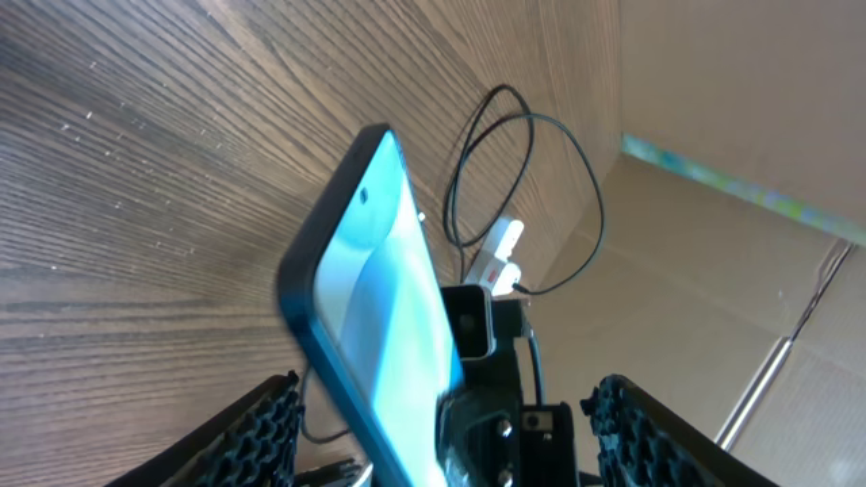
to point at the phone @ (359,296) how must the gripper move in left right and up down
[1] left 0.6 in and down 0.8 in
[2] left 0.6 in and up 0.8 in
2
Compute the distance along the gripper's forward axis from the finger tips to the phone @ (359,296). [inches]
0.4 in
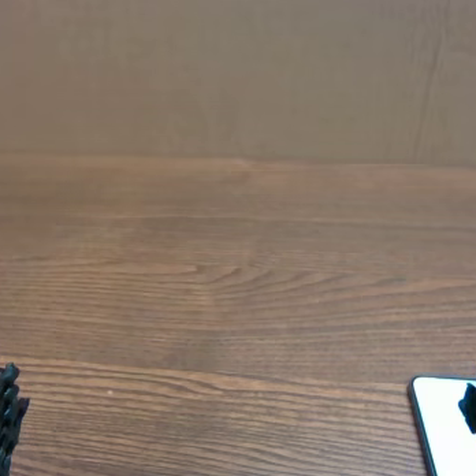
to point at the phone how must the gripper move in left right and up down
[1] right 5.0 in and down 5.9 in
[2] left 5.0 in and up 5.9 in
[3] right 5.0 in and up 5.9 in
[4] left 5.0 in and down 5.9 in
1
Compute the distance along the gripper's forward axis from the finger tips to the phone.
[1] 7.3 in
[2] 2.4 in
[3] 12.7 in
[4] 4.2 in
4
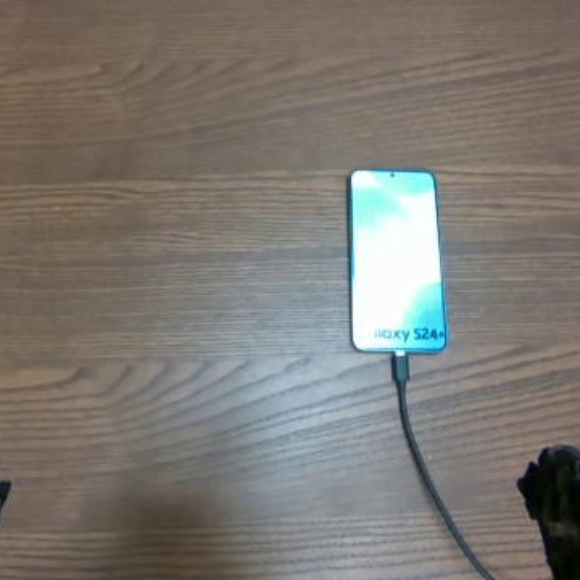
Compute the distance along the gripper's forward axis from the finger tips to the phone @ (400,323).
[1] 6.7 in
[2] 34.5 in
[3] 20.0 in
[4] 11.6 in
4
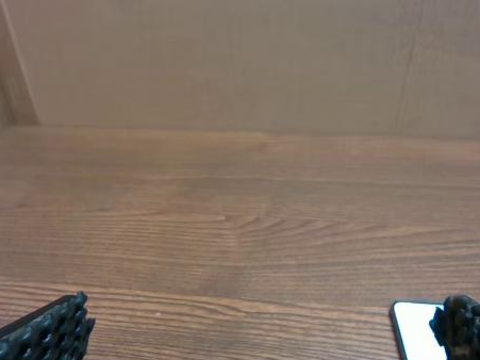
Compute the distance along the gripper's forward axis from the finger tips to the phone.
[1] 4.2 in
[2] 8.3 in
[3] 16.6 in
1
